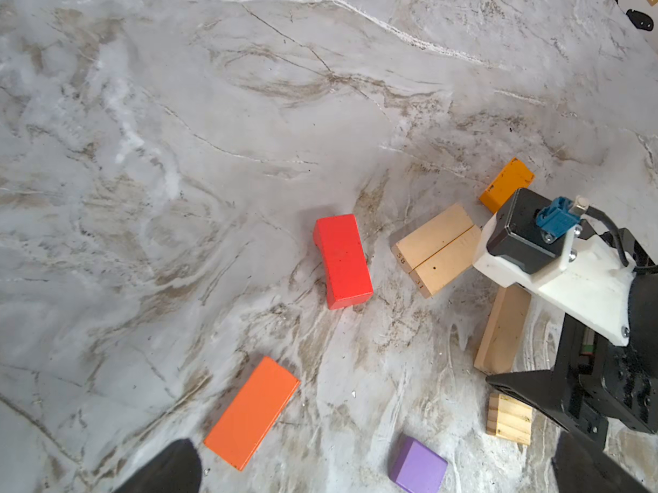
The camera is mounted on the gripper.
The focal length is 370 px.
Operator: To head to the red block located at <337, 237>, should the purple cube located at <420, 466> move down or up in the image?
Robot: up
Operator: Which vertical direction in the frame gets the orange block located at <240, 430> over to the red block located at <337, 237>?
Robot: up
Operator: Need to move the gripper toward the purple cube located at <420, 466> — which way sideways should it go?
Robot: right
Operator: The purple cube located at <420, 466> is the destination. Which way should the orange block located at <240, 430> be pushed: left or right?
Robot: right
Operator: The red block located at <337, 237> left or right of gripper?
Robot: left
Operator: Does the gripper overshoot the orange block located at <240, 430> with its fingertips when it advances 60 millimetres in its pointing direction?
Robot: nope
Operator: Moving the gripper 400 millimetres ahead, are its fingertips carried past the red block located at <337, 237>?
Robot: yep
